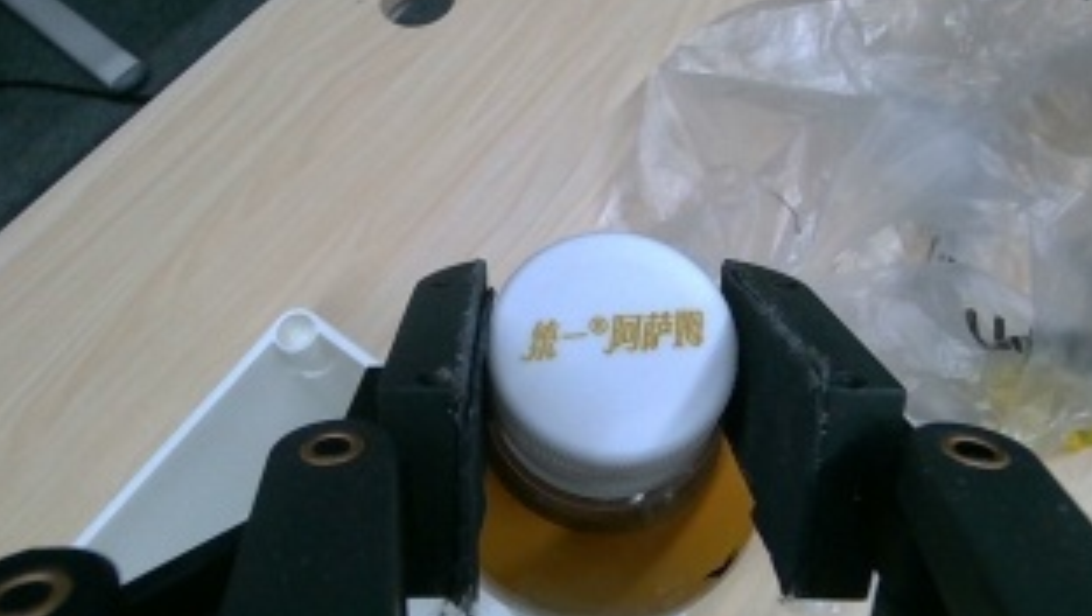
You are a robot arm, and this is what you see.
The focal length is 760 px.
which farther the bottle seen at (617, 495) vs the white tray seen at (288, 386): white tray
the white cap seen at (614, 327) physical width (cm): 2.7
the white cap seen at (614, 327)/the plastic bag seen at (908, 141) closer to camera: white cap
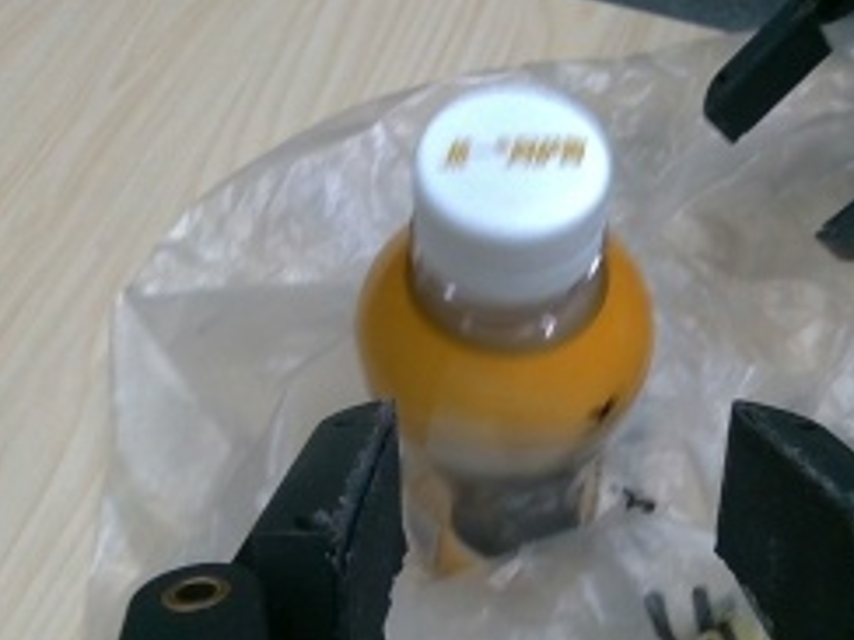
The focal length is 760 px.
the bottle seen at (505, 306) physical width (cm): 5.4
